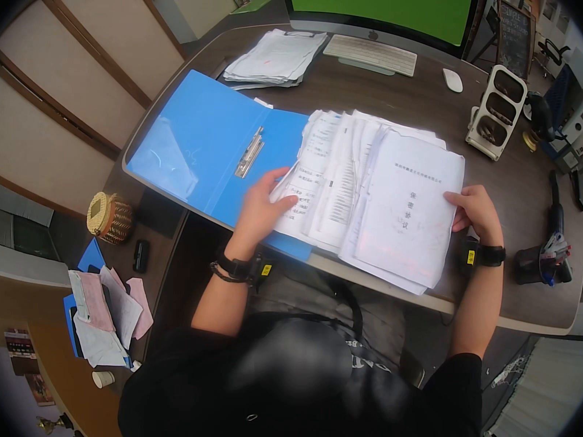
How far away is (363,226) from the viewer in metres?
0.396

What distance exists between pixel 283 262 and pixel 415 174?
0.384 meters

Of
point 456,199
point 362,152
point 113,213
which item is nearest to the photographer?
point 456,199

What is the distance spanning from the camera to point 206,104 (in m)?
0.499

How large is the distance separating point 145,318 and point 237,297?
49.1 cm

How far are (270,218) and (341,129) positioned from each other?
0.260 m

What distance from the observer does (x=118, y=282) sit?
634 millimetres

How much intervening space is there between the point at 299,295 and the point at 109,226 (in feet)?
2.162

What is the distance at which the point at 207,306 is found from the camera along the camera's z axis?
35.4 centimetres

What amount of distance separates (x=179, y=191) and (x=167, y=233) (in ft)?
0.786

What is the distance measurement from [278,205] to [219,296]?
188 mm

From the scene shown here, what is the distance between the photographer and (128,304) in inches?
23.66

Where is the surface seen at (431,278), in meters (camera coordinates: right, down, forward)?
(0.260, 0.111, 0.349)

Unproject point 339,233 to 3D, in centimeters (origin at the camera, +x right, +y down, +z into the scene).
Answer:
(8.7, 2.7, 40.5)

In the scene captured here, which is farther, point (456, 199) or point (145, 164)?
point (145, 164)

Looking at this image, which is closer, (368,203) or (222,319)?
(222,319)

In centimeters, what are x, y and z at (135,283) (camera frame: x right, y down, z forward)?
(-54.4, 22.8, 62.4)

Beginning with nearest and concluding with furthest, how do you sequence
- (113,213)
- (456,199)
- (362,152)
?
(456,199), (362,152), (113,213)

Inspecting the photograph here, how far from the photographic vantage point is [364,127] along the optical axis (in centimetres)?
44.9

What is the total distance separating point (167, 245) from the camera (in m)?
0.624

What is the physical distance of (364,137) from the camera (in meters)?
0.444

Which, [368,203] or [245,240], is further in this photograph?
[368,203]

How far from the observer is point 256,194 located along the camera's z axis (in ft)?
1.182
